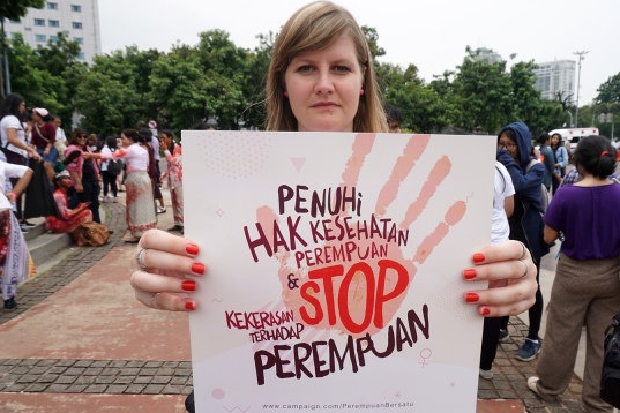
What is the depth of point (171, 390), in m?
3.02
